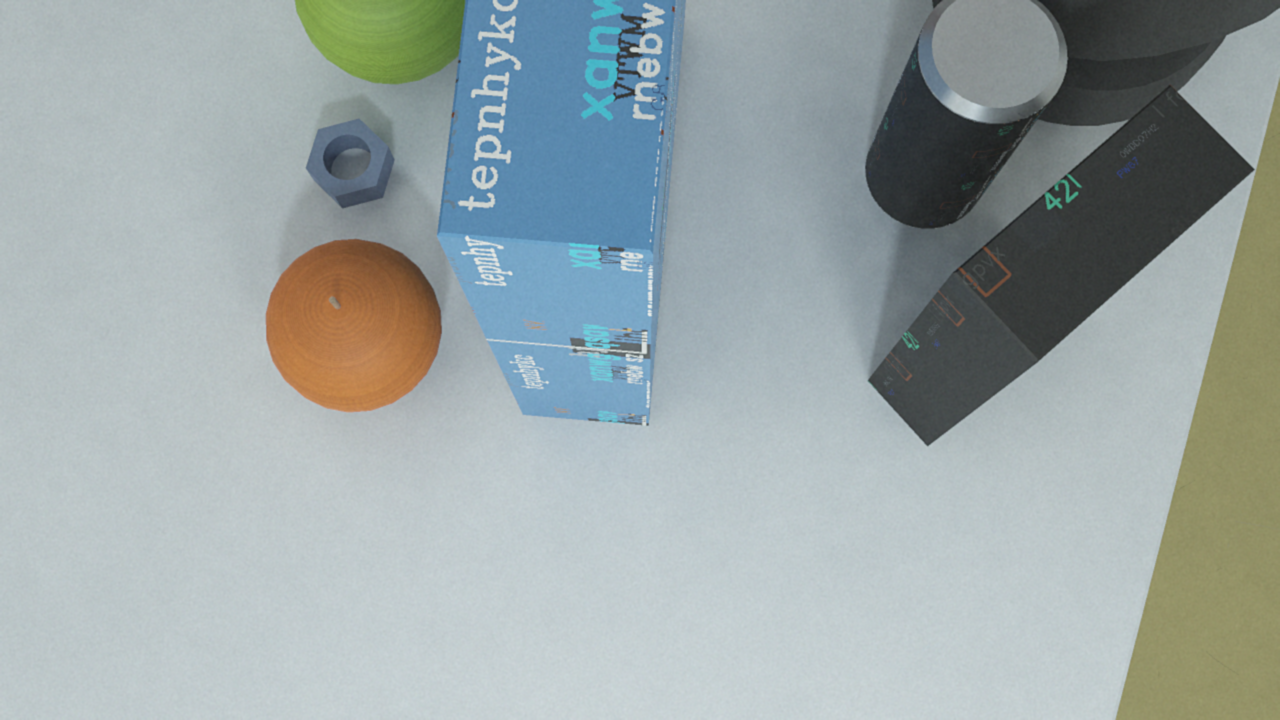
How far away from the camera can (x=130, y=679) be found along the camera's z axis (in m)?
0.593

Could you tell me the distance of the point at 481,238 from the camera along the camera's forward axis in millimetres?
358

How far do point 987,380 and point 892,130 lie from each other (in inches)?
4.98

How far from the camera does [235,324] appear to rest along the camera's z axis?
0.624 meters

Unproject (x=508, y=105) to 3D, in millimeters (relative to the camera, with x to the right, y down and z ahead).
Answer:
(-33, -65, 365)

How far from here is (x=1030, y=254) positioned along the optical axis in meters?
0.448

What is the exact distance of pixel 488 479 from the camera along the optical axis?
0.610 m

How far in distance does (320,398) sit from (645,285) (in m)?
0.229

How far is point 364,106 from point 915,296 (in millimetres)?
260

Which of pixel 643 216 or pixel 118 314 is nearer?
pixel 643 216

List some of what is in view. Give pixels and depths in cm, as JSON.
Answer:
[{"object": "can", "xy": [963, 107], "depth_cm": 50.5}]

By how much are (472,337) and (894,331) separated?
184 mm

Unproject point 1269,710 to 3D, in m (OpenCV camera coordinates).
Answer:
(0.577, 0.321, 1.313)

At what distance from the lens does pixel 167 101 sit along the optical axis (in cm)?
64.6

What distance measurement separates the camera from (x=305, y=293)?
0.561 metres

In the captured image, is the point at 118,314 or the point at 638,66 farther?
the point at 118,314

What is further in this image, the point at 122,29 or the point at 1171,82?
the point at 122,29

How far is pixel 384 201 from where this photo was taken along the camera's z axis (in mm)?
636
